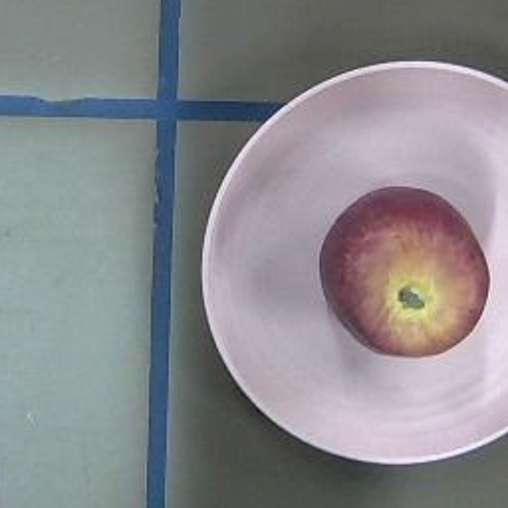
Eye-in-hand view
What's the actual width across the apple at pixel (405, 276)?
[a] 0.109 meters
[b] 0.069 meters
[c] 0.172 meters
[b] 0.069 meters
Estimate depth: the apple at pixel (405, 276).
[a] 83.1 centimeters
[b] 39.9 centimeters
[b] 39.9 centimeters
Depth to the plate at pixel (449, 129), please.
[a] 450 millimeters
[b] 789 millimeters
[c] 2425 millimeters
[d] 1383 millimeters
[a] 450 millimeters
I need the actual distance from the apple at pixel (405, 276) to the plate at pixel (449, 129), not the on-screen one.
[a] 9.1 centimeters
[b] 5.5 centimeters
[a] 9.1 centimeters
